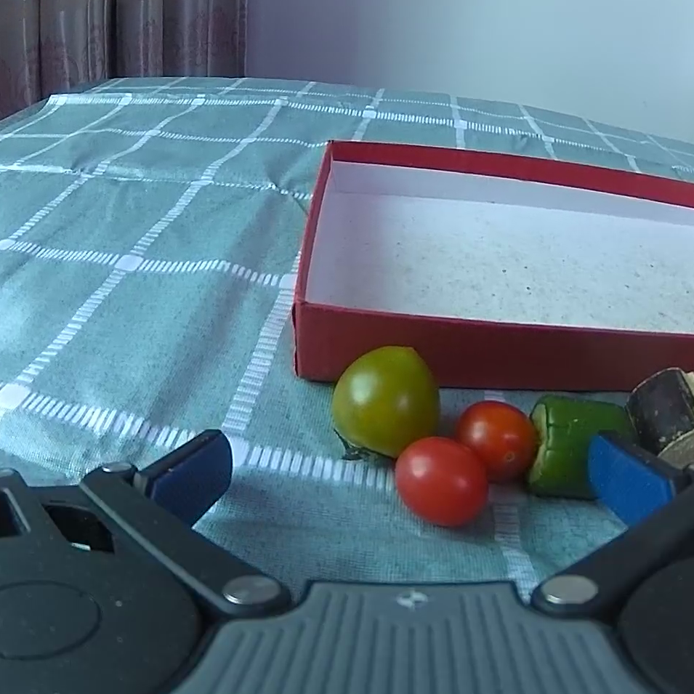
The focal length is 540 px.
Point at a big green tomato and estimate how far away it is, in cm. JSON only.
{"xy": [385, 401], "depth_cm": 15.9}
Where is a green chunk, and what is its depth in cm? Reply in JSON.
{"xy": [562, 432], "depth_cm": 15.6}
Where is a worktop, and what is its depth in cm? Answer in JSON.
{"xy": [64, 294], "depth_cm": 21.8}
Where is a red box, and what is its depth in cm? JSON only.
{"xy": [573, 345], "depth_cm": 19.0}
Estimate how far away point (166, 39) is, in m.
1.026
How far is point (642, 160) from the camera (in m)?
0.516
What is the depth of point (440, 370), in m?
0.195
